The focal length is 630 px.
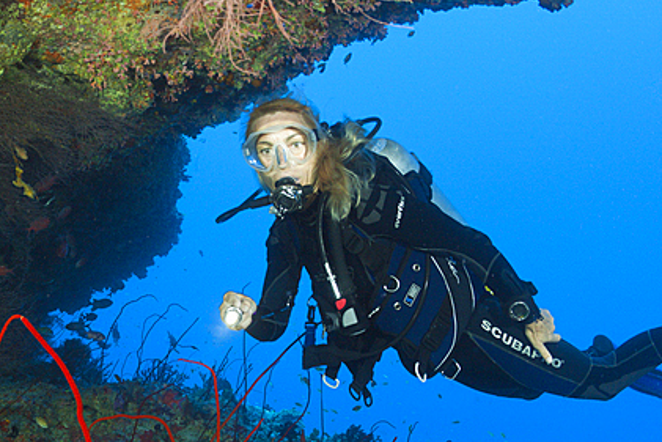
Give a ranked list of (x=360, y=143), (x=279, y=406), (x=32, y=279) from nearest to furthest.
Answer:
(x=360, y=143) < (x=32, y=279) < (x=279, y=406)

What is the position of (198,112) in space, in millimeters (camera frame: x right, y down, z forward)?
(-1448, -1149, 6852)

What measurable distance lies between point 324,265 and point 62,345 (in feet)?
17.2

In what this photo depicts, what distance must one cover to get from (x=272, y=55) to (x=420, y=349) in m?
2.99

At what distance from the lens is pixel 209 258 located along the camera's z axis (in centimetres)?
6637

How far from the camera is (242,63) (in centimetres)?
590

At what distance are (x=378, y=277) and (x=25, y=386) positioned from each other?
4085 mm

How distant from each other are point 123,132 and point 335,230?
9.08ft

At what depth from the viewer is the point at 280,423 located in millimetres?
8748

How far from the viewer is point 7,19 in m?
5.03

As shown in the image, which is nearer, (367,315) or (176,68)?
(367,315)

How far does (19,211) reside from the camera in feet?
19.5

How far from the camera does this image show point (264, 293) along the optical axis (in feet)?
13.6

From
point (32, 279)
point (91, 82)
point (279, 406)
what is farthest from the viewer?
point (279, 406)

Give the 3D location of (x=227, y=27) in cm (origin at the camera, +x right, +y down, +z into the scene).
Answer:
(-85, -148, 511)

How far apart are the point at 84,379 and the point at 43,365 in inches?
25.2

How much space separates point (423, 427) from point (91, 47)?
46616 millimetres

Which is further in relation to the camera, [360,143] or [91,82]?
[91,82]

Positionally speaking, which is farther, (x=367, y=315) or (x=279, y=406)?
(x=279, y=406)

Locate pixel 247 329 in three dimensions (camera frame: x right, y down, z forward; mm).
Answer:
(-535, 683, 3950)

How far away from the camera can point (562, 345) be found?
515 centimetres

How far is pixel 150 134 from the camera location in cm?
682

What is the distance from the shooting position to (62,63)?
17.5 feet
